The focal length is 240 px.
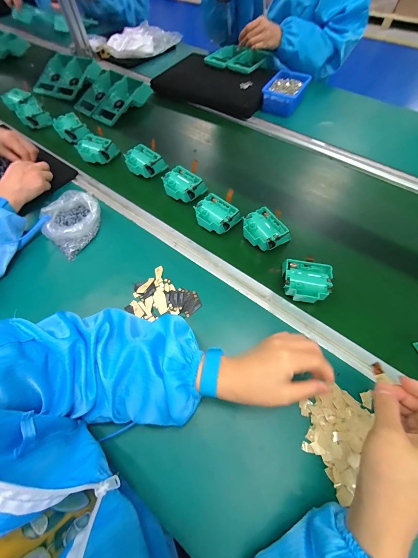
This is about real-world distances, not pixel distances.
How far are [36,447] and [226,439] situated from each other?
21.8 centimetres

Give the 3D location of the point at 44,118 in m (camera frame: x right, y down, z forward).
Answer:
(-0.471, -0.460, 0.694)

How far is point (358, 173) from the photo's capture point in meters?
0.573

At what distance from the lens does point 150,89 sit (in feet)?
2.472

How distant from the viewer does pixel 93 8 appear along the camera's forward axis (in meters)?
1.094

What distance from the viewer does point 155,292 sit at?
1.383 feet

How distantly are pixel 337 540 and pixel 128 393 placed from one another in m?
0.247

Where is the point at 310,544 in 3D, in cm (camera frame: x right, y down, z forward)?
(10.2, 26.6, 24.3)

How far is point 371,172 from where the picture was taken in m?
0.577

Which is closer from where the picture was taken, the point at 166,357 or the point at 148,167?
the point at 166,357

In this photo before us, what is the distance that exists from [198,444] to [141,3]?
1848 mm

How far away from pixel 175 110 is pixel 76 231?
0.523m

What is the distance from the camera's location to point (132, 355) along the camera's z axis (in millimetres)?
298

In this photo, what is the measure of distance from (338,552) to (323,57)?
115.4 cm

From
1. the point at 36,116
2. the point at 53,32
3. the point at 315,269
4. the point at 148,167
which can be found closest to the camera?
the point at 315,269

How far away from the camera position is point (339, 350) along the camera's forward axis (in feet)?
1.222

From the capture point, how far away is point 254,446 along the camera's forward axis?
0.321 m

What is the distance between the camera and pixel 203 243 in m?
0.507

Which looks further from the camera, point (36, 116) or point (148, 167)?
point (36, 116)

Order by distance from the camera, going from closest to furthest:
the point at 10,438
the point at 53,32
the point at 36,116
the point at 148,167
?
the point at 10,438
the point at 148,167
the point at 36,116
the point at 53,32

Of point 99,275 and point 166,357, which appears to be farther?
point 99,275

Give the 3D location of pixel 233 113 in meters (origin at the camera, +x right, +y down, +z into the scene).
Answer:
(0.072, -0.487, 0.717)

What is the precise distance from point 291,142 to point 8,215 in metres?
0.662
